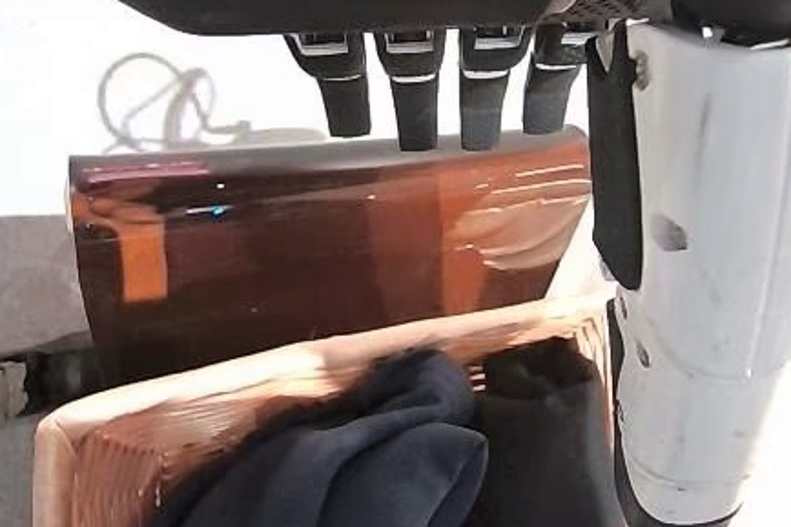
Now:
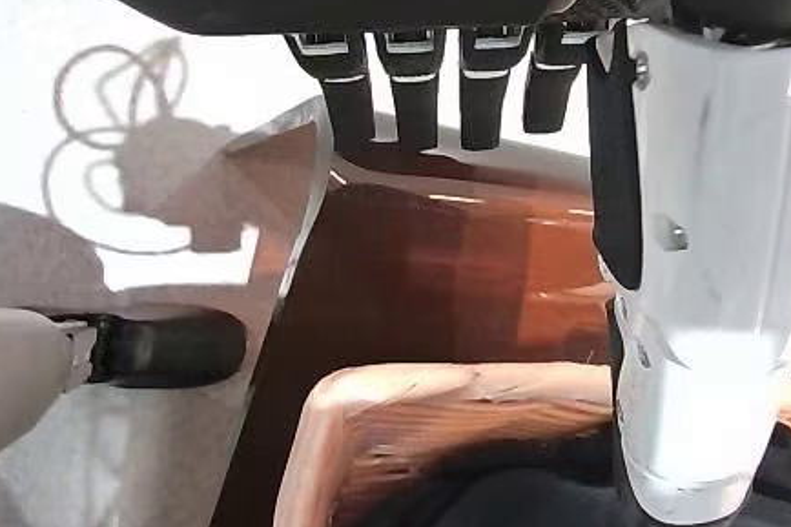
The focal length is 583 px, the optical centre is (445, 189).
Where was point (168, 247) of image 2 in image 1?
hidden
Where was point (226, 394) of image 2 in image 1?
hidden
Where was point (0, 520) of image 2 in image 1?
out of view
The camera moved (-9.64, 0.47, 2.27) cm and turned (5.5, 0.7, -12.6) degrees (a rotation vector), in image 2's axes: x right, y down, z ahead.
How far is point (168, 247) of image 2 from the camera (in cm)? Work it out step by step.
Match in image 1: hidden, so can't triangulate
Depth ≈ 40.3 cm
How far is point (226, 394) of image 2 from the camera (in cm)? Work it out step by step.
Match in image 1: hidden, so can't triangulate
Depth ≈ 41.3 cm
